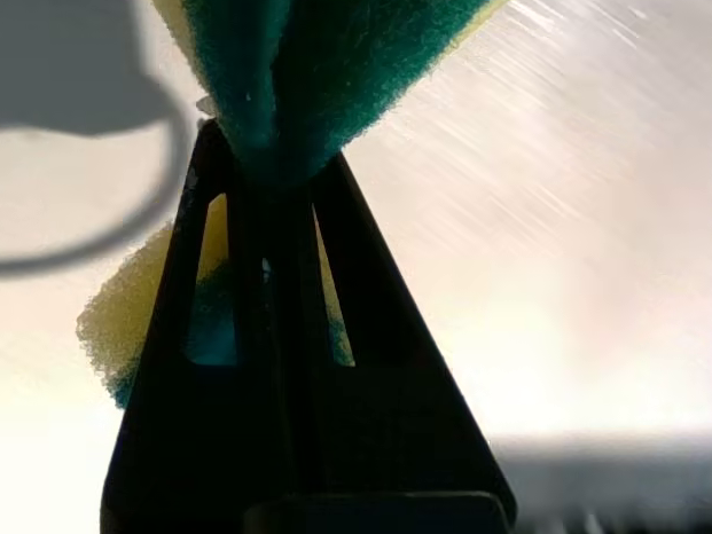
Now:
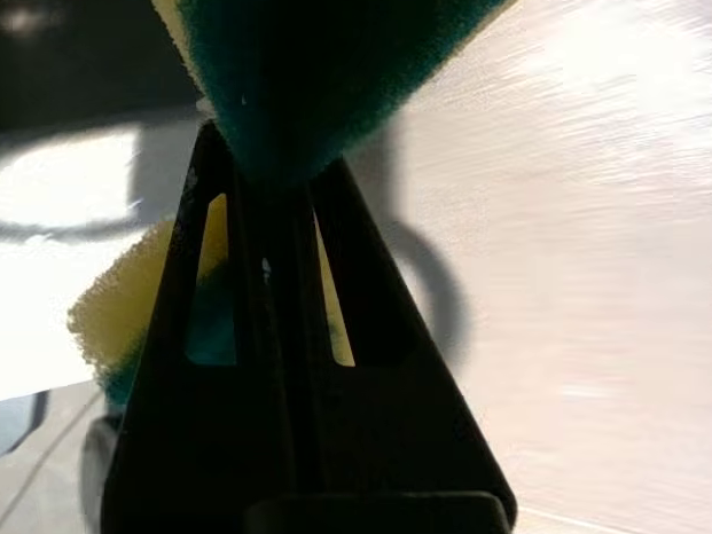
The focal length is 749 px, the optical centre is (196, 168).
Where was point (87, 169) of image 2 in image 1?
out of view
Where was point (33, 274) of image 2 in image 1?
out of view
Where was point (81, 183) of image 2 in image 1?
out of view
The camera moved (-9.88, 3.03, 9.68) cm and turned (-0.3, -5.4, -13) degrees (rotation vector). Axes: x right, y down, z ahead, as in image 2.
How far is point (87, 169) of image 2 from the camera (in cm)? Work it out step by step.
In image 1: out of view, so can't triangulate
Depth ≈ 25.9 cm
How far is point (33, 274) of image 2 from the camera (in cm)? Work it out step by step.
In image 1: out of view, so can't triangulate
Depth ≈ 26.7 cm
